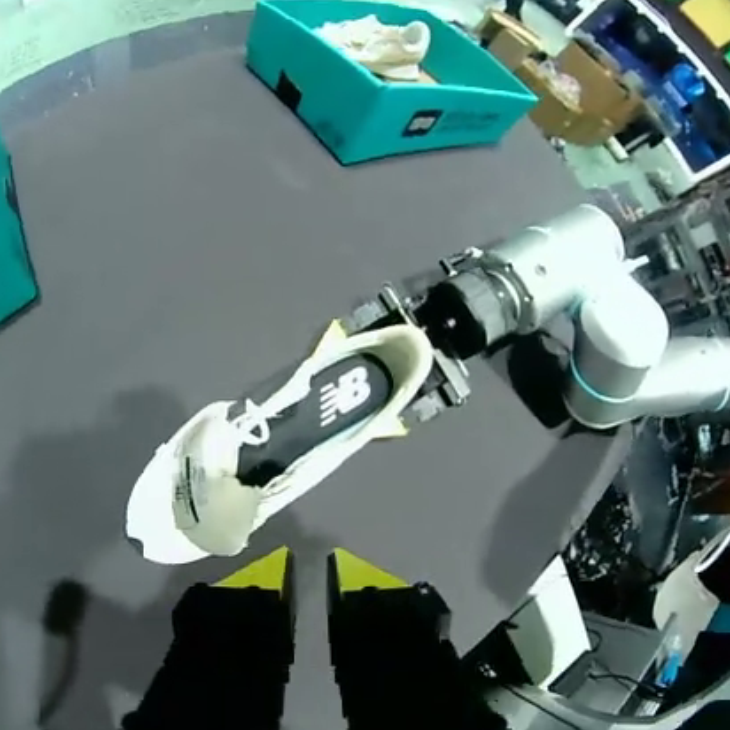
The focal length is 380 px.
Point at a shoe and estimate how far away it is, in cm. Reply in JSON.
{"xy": [225, 482], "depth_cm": 25.6}
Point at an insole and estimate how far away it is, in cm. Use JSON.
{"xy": [351, 388], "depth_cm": 33.4}
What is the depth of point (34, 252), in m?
0.30
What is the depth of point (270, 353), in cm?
36.1
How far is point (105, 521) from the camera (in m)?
0.30
